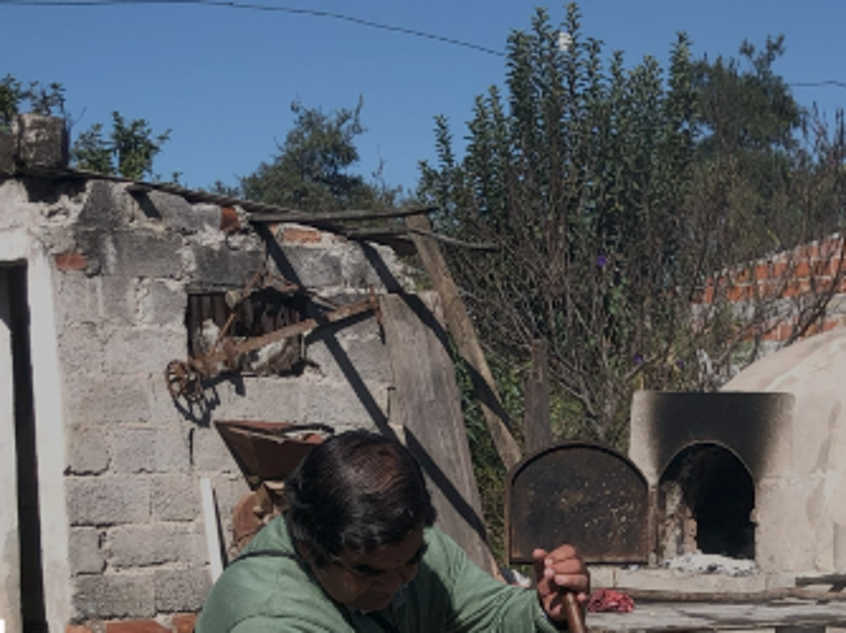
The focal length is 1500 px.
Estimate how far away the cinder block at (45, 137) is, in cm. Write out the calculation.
Edge pixels: (13, 132), (68, 132)
True span ≈ 23.2 cm
Apparent span = 68 - 13 = 55 px
Depth = focal length × true span / apparent span = 1500 × 23.2 / 55 = 632.7 cm
